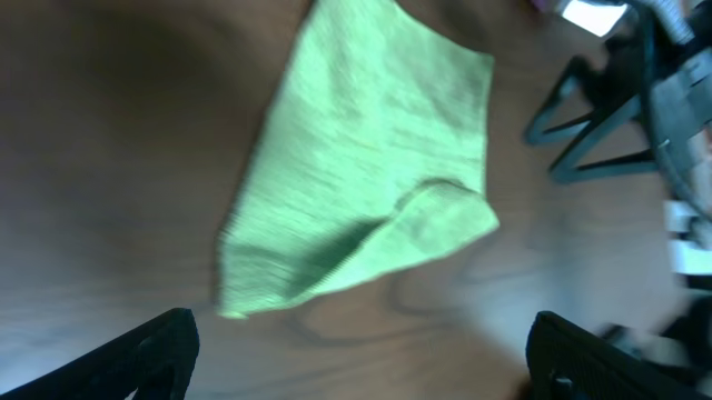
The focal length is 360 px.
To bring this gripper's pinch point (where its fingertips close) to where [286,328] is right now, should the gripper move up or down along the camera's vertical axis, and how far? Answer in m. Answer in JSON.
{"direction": "down", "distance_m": 0.062}

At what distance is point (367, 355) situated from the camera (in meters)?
0.309

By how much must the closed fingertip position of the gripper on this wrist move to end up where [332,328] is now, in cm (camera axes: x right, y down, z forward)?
(-2.0, 7.0, 19.7)

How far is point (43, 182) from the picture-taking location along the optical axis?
0.197m

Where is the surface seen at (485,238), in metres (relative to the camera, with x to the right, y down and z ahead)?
(0.147, 0.043, 0.416)

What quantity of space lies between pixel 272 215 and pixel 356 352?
13.7 cm

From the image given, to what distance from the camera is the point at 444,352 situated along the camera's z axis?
0.362 metres

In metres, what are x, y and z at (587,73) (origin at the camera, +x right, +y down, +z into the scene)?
(0.181, -0.100, 0.283)

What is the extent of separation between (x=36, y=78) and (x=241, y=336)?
19.7 cm

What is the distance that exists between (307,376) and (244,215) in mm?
133

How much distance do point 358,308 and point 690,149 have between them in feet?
0.827

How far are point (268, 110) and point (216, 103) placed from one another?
3.9cm

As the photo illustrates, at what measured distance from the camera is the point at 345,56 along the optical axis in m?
0.323

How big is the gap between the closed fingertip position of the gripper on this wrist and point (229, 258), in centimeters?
17.9

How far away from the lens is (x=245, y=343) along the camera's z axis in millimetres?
251

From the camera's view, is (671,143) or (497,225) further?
(497,225)

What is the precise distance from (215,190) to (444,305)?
0.815 feet

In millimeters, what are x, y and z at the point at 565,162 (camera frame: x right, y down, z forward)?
(144, -26, 249)

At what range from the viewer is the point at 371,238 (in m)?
0.318

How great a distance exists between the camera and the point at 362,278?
0.311 metres

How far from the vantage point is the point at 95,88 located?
21.4cm

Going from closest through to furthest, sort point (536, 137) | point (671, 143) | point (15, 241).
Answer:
point (15, 241)
point (671, 143)
point (536, 137)

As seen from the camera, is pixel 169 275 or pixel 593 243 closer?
pixel 169 275

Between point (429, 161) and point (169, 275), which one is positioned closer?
point (169, 275)

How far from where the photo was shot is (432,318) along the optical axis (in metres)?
0.357

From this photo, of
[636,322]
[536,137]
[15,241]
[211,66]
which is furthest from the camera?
[636,322]

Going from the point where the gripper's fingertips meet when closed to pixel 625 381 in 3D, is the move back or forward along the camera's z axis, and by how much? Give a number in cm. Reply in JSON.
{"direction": "back", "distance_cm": 3.4}
